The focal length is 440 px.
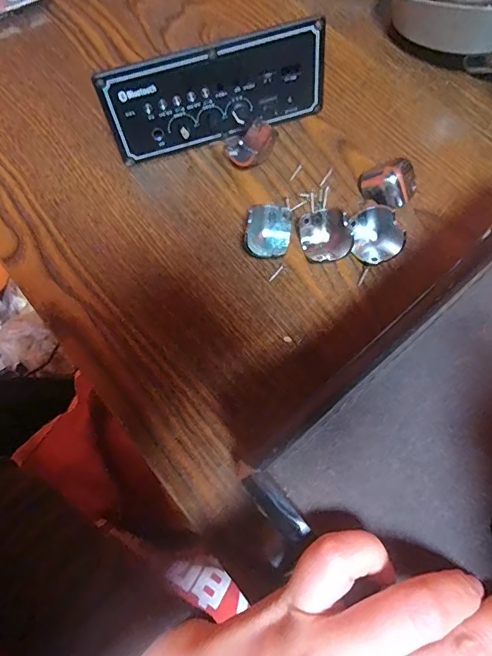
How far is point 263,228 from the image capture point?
0.954 ft

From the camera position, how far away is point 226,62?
279 mm

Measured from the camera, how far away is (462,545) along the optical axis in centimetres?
16.1

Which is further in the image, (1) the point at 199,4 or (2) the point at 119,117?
(1) the point at 199,4

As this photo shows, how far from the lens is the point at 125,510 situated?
0.375m

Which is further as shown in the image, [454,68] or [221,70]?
[454,68]

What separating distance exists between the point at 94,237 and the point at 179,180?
0.236 ft

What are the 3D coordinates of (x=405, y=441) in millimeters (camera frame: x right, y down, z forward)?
(62, 44, 172)

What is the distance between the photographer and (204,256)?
0.296 m

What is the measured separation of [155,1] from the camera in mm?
361

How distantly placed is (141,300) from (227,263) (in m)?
0.062

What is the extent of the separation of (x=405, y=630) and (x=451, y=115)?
33.3cm

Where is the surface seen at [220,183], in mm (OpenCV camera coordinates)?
(-18, -102, 313)

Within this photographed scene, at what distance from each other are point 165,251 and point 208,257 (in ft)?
0.097

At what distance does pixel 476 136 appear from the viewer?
0.320 m

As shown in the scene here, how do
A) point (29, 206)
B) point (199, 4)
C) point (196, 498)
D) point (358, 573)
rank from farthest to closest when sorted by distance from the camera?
point (199, 4)
point (29, 206)
point (196, 498)
point (358, 573)

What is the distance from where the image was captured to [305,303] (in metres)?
0.287

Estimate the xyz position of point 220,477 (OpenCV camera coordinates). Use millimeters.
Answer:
(-15, 86, 254)

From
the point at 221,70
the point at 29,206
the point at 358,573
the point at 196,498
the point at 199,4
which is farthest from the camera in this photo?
the point at 199,4

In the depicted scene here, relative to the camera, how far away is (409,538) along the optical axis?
16.2cm

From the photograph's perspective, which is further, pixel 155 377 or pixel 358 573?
pixel 155 377

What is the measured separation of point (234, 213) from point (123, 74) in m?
0.107

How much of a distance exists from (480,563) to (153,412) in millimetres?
180
